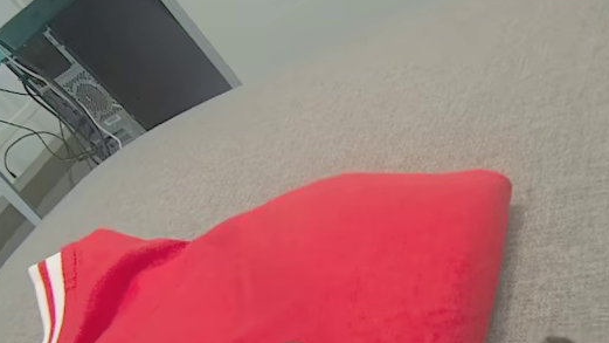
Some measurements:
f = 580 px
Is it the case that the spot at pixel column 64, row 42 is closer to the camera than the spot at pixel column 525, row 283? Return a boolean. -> false
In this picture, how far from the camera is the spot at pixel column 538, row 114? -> approximately 209 mm
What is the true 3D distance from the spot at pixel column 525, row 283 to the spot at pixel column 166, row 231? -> approximately 253 mm
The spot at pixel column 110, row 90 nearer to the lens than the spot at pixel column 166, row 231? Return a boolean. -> false
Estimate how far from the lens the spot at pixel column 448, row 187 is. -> approximately 171 mm
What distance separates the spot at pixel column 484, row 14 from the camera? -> approximately 314 mm
